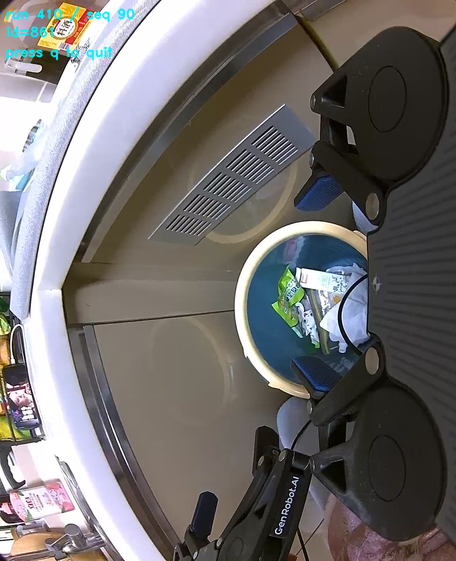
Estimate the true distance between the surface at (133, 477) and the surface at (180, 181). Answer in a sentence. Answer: The estimated distance from the surface at (180, 181) to the surface at (133, 477) is 364 mm.
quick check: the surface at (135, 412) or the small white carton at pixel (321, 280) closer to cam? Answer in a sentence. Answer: Comparing the surface at (135, 412) and the small white carton at pixel (321, 280), the smaller distance from the camera belongs to the surface at (135, 412).
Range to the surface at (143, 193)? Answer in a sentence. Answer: The distance from the camera to the surface at (143, 193) is 255 mm.
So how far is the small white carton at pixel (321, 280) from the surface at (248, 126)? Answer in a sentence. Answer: In the real scene, the small white carton at pixel (321, 280) and the surface at (248, 126) are separated by 397 mm, point to point.
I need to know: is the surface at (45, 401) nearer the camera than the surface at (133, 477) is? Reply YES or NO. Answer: NO
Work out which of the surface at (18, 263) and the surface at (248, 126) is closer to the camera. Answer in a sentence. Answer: The nearer to the camera, of the surface at (18, 263) and the surface at (248, 126), is the surface at (248, 126).
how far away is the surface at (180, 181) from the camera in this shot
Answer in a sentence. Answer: In camera coordinates, the surface at (180, 181) has a depth of 262 mm.
